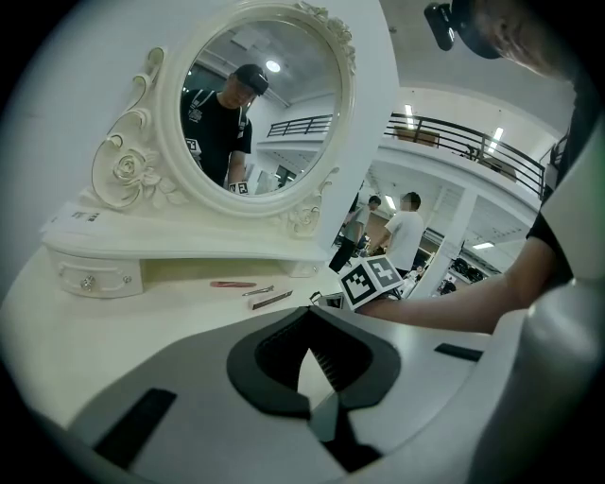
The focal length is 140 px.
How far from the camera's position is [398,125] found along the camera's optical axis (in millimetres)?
2227

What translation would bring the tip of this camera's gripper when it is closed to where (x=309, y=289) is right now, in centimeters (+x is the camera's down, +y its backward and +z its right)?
(10.6, -33.6, 0.9)

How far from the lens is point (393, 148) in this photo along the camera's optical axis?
6.968ft

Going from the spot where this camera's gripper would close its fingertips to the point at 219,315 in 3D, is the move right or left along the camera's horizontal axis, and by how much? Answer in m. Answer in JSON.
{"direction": "left", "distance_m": 0.165}

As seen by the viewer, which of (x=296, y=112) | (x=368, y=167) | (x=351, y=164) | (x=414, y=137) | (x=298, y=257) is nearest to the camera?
(x=298, y=257)

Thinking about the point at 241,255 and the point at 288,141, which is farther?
the point at 288,141

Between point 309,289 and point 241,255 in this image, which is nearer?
point 241,255

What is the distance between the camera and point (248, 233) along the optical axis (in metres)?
0.400

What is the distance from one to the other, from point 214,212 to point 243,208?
2.92 inches

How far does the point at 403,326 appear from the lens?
67 millimetres

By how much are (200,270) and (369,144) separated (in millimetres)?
888

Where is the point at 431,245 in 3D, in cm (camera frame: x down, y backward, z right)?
(15.7, -376.3, 414.0)

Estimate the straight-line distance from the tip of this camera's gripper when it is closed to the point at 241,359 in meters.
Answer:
0.071

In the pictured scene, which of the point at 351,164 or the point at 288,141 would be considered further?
the point at 288,141

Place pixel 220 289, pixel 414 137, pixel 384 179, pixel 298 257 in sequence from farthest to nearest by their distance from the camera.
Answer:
pixel 384 179
pixel 414 137
pixel 298 257
pixel 220 289

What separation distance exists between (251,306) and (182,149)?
1.140 ft

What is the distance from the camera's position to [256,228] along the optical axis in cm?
41.7

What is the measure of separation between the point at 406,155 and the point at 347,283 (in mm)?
2975

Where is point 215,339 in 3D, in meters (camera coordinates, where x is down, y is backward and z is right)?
(0.052, -0.058, -0.046)

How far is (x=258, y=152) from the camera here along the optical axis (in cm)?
467.9

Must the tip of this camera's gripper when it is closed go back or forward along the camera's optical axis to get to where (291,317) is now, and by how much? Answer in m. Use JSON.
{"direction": "back", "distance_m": 0.020}

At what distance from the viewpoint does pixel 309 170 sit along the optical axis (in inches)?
18.51

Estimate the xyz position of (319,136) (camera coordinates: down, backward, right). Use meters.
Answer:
(-2.892, -3.456, 0.434)

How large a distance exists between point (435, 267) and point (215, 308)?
2797 millimetres

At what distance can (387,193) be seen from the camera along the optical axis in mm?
3794

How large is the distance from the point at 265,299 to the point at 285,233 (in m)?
0.262

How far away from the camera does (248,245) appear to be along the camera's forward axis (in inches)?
13.31
